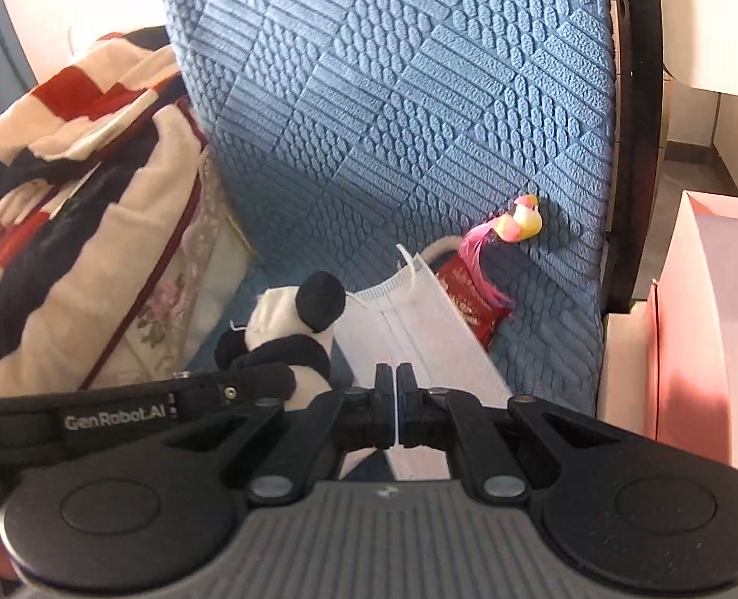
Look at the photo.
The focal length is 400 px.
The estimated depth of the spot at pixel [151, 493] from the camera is 2.0 inches.
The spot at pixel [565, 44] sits 6.9 inches from the camera.
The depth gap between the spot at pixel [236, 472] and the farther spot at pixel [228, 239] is 13.4 inches.
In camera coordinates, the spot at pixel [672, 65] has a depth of 6.0 inches.
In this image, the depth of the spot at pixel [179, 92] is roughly 15.2 inches.
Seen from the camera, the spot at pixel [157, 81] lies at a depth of 17.0 inches.
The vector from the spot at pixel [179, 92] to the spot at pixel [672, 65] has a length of 19.1 inches.
